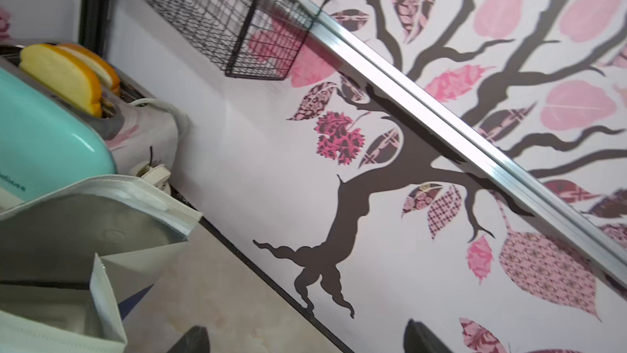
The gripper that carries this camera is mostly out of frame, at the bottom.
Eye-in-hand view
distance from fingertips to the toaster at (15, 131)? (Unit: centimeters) Estimated at 44 cm.
